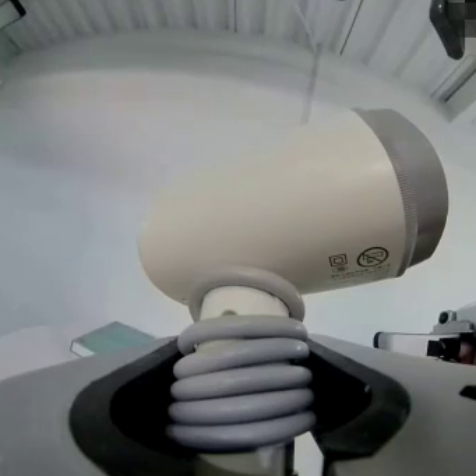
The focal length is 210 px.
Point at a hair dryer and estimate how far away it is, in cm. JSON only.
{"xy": [295, 225], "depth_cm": 9.4}
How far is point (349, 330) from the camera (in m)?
0.754
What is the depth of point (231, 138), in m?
0.941
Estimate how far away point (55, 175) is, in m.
0.932
